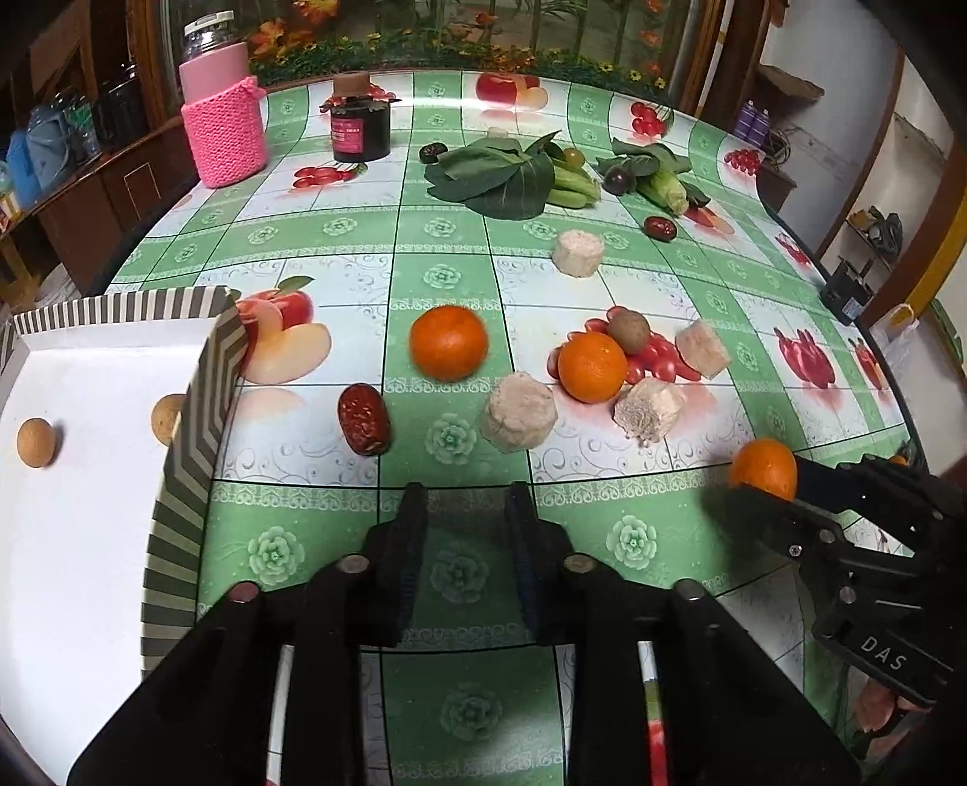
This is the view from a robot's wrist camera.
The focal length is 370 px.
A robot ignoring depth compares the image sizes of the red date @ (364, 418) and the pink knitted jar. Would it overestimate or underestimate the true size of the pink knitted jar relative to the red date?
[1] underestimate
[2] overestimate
1
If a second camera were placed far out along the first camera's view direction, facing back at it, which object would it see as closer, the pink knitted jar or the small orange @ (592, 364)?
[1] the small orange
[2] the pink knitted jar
2
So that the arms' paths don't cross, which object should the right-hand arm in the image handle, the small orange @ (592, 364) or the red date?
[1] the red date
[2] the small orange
2
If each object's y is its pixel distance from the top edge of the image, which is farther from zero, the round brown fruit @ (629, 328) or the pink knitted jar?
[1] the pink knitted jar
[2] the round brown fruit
2
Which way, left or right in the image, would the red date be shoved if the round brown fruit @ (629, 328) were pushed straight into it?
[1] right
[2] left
2
